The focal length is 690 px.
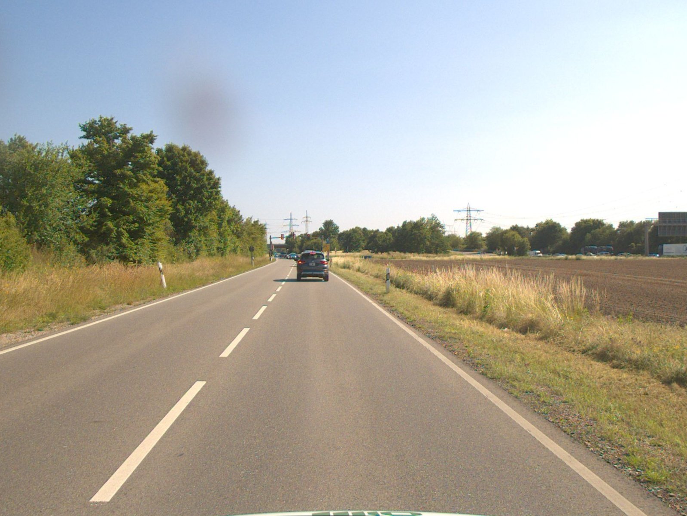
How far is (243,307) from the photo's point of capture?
760 inches

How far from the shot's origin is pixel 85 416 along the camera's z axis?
637cm

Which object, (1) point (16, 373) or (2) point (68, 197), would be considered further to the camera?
(2) point (68, 197)

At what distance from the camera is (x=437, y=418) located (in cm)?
656

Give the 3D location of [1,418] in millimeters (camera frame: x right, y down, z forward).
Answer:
(-3095, 1379, 6216)

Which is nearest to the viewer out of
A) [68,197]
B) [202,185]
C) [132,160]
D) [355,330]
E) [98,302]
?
[355,330]

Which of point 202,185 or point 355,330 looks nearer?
point 355,330

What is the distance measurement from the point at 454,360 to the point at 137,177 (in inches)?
1009

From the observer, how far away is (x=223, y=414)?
654 centimetres

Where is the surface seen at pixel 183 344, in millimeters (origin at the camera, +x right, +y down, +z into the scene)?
(-2677, 1371, 11524)

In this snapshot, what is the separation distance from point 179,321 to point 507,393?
915 cm

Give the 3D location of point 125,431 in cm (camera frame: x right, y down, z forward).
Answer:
(-187, 142, 591)

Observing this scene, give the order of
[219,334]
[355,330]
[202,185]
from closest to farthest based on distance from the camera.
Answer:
[219,334] → [355,330] → [202,185]

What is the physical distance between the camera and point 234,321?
1537cm

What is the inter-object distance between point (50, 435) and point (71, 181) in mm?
25989

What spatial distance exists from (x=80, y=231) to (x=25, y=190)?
8.74ft

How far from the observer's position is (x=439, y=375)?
29.2 feet

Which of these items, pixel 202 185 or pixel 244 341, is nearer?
pixel 244 341

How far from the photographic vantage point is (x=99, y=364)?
365 inches

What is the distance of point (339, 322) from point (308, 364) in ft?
20.0

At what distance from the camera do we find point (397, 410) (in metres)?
6.86

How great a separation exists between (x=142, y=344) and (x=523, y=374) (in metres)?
6.12

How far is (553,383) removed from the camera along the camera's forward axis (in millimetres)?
8538
